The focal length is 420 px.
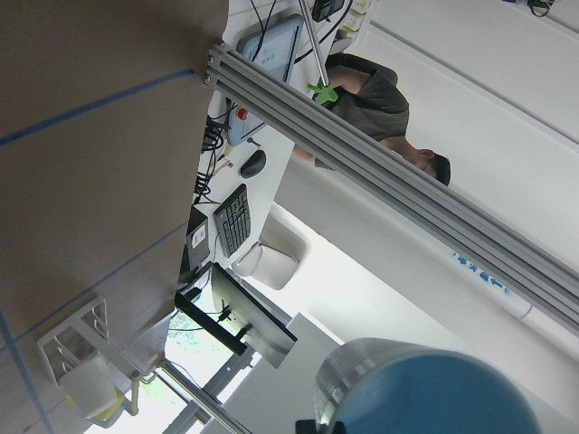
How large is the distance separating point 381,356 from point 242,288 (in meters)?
1.009

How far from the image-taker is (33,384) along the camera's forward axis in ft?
2.661

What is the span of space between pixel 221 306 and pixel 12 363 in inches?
29.43

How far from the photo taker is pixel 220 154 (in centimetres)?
108.9

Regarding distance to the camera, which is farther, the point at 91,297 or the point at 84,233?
the point at 91,297

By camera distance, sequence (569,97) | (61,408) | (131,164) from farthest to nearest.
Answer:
(569,97) → (61,408) → (131,164)

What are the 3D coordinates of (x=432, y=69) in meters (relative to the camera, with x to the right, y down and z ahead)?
(0.796, -0.837, 2.342)

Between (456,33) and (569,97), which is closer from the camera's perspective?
(569,97)

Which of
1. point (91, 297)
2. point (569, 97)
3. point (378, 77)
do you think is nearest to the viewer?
point (91, 297)

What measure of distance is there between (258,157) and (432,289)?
1.623m

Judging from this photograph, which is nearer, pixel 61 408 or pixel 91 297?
pixel 91 297

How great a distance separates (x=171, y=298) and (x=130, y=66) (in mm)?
776

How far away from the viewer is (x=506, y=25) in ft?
6.681

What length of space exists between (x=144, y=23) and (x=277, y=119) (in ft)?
0.695

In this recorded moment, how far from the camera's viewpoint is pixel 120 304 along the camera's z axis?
35.78 inches

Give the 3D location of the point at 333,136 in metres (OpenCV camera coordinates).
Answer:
(0.059, -0.113, 0.575)

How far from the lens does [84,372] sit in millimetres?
714

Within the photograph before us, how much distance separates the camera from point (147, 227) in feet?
2.619

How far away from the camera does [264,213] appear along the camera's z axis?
5.891ft

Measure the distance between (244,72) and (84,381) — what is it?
57.1cm

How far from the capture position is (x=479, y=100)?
2.295 metres

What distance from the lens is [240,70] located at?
0.602 meters

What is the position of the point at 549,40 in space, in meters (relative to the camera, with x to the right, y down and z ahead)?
(1.223, -0.845, 1.970)
